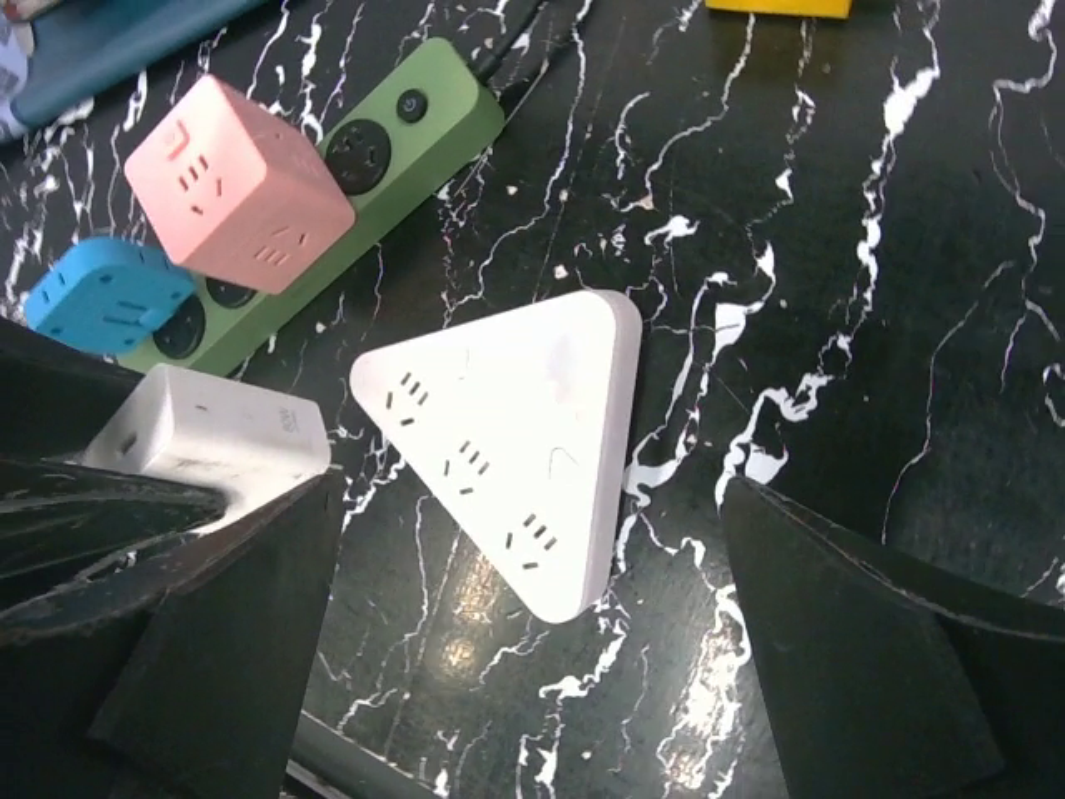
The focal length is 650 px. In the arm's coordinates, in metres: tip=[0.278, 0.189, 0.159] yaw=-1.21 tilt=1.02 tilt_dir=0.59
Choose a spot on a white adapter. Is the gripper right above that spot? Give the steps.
White adapter: at (250, 441)
Spot straight below the gripper: (650, 483)
Gap right in the picture ≈ -0.100 m
Gap up in the picture ≈ 0.014 m
Picture right, in the arm's axes = (cos(yaw), sin(yaw)) = (cos(-1.21), sin(-1.21)) = (0.353, -0.936)
Picture up, in the arm's axes = (-sin(yaw), cos(yaw)) = (0.936, 0.353)
Move = gap right × picture right + gap up × picture up = -0.100 × (0.353, -0.936) + 0.014 × (0.936, 0.353) = (-0.022, 0.099) m
New position = tip + move = (0.278, 0.189) + (-0.022, 0.099) = (0.256, 0.288) m
Distance to move = √((-0.022)² + 0.099²) = 0.101 m
Lined up (within 0.02 m)? 0.101 ≥ 0.02, so no
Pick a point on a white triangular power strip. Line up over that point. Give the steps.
White triangular power strip: at (508, 406)
Spot straight below the gripper: (650, 483)
Gap right in the picture ≈ -0.050 m
Gap up in the picture ≈ 0.032 m
Picture right, in the arm's axes = (cos(yaw), sin(yaw)) = (cos(-1.21), sin(-1.21)) = (0.353, -0.936)
Picture up, in the arm's axes = (-sin(yaw), cos(yaw)) = (0.936, 0.353)
Move = gap right × picture right + gap up × picture up = -0.050 × (0.353, -0.936) + 0.032 × (0.936, 0.353) = (0.012, 0.058) m
New position = tip + move = (0.278, 0.189) + (0.012, 0.058) = (0.290, 0.247) m
Distance to move = √(0.012² + 0.058²) = 0.059 m
Lined up already (within 0.02 m)? 0.059 ≥ 0.02, so no
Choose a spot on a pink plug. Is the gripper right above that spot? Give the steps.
Pink plug: at (242, 200)
Spot straight below the gripper: (650, 483)
Gap right in the picture ≈ -0.140 m
Gap up in the picture ≈ 0.111 m
Picture right, in the arm's axes = (cos(yaw), sin(yaw)) = (cos(-1.21), sin(-1.21)) = (0.353, -0.936)
Picture up, in the arm's axes = (-sin(yaw), cos(yaw)) = (0.936, 0.353)
Move = gap right × picture right + gap up × picture up = -0.140 × (0.353, -0.936) + 0.111 × (0.936, 0.353) = (0.054, 0.170) m
New position = tip + move = (0.278, 0.189) + (0.054, 0.170) = (0.332, 0.359) m
Distance to move = √(0.054² + 0.170²) = 0.178 m
Lined up (within 0.02 m)? 0.178 ≥ 0.02, so no
